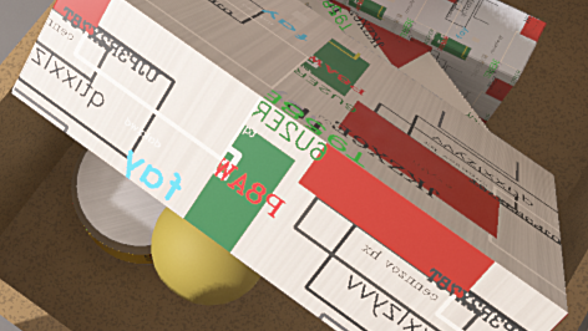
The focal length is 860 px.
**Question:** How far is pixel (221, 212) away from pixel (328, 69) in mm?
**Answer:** 94 mm

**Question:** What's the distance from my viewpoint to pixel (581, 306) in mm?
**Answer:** 403 mm

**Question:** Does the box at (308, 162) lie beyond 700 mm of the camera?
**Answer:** no

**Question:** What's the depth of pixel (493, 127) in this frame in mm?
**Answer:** 557 mm

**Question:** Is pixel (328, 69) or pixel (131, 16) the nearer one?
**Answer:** pixel (131, 16)

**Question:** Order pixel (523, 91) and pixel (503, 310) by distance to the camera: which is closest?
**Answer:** pixel (503, 310)

